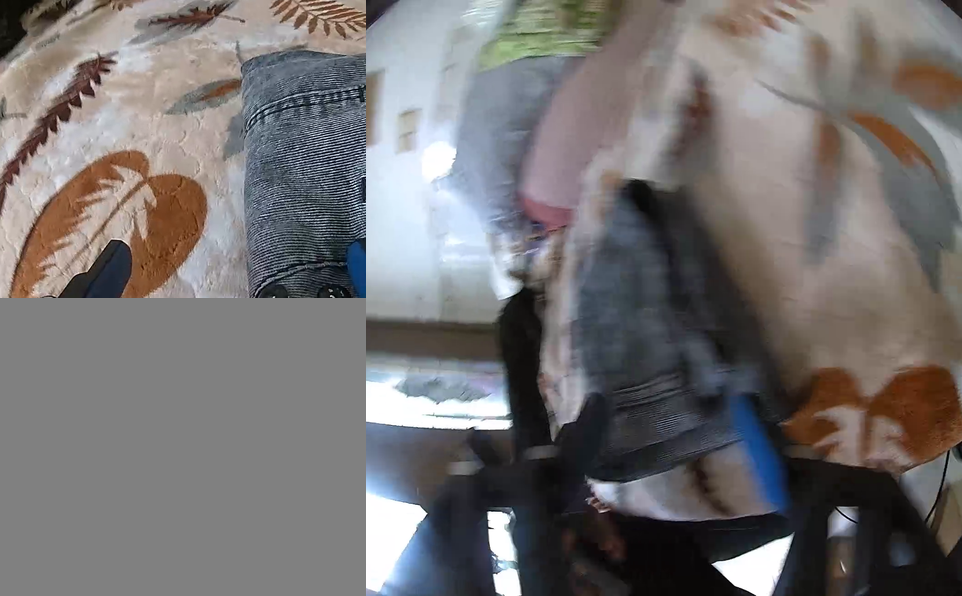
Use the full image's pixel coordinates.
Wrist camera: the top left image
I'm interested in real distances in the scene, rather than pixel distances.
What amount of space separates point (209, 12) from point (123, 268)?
35.4cm

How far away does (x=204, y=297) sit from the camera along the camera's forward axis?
0.446 feet

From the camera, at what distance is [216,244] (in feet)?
0.507

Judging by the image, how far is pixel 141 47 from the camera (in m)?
0.339

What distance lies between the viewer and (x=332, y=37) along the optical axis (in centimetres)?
27.0

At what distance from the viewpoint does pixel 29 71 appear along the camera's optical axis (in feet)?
1.089

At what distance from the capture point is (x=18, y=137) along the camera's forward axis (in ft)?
0.897

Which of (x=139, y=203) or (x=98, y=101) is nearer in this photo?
(x=139, y=203)

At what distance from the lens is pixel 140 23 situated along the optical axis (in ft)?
1.303

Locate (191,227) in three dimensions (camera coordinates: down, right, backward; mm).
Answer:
(45, 4, -165)

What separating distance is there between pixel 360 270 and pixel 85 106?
26.8 cm

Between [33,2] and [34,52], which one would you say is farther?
[33,2]

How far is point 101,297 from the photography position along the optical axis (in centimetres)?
8.5

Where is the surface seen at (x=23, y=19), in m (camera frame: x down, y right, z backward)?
(-0.313, -0.403, -0.590)

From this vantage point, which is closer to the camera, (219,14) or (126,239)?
(126,239)

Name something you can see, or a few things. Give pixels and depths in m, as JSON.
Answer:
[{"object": "leaf-print blanket", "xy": [87, 131], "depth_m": 0.252}]

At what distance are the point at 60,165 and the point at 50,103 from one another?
107 mm

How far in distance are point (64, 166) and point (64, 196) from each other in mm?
33
